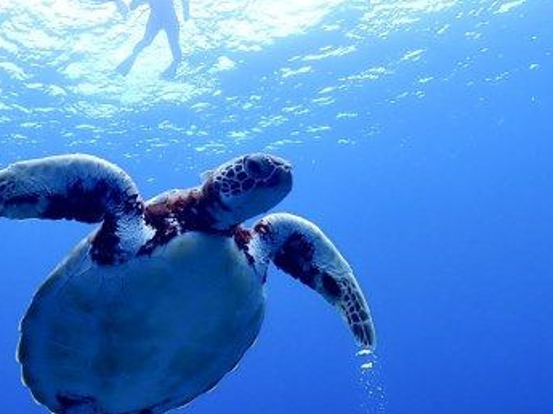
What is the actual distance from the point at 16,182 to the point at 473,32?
1772 centimetres

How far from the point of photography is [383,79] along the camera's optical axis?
68.8 feet

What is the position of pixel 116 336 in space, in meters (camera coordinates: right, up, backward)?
(-0.97, -0.78, -4.03)

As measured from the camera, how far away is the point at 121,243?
3.88 metres

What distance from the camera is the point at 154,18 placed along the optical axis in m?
14.1

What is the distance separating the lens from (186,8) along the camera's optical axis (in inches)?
538

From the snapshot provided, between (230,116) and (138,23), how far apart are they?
5835 millimetres

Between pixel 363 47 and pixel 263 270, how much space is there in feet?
49.2

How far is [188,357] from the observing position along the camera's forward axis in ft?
14.3

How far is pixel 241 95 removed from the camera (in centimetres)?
1943

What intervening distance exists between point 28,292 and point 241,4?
110ft

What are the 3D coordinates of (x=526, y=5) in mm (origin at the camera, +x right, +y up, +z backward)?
(6151, 5039, -19040)

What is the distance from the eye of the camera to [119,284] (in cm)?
387

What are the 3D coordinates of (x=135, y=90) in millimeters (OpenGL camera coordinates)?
(-3853, 3122, -18513)

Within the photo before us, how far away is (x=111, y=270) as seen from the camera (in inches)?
152

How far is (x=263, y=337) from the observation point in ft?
165
